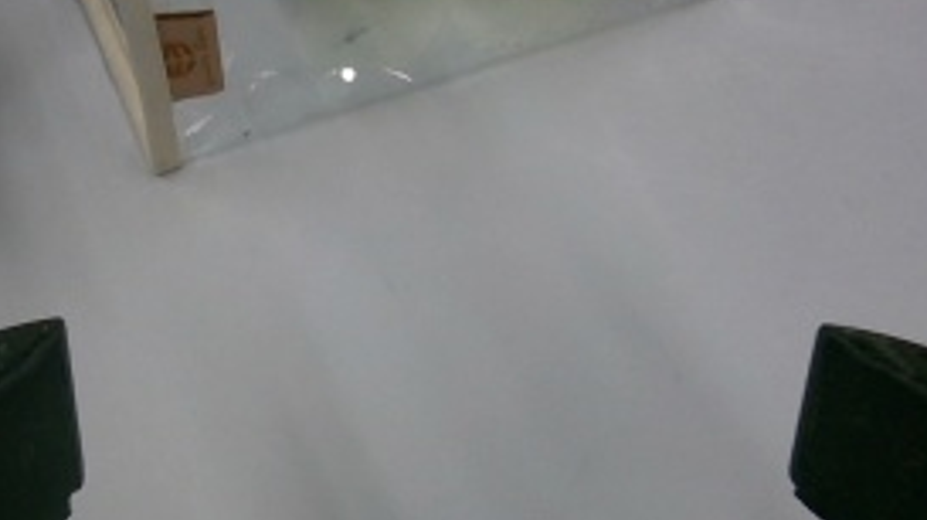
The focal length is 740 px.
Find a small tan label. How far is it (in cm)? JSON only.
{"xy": [185, 56], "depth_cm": 22.3}
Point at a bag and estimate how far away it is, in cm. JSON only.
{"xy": [402, 11], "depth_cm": 29.4}
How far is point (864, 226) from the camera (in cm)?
24.4
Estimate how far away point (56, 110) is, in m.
0.269
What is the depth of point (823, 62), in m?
0.280
